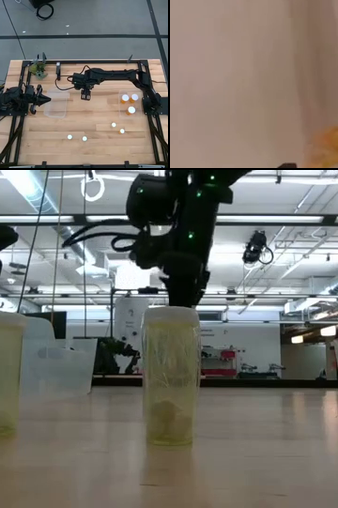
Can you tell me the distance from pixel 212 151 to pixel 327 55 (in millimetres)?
82

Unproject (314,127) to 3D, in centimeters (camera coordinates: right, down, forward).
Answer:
(3.4, 2.4, 20.2)

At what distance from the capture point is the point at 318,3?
0.199 m

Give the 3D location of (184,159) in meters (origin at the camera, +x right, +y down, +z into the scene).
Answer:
(-0.037, 0.041, 0.209)

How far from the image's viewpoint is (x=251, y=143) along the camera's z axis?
0.205 m

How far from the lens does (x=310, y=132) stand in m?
0.202

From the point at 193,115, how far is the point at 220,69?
0.094 feet

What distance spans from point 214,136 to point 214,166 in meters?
0.016

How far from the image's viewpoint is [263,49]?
0.664ft

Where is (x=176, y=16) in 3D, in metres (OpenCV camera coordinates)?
(-0.038, -0.034, 0.205)

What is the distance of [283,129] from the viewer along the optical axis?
20.4 centimetres

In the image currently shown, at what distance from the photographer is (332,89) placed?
0.657 feet

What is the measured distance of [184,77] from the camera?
0.206 metres

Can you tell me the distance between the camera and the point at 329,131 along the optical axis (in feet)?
0.661

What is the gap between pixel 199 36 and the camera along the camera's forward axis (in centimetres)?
20.5
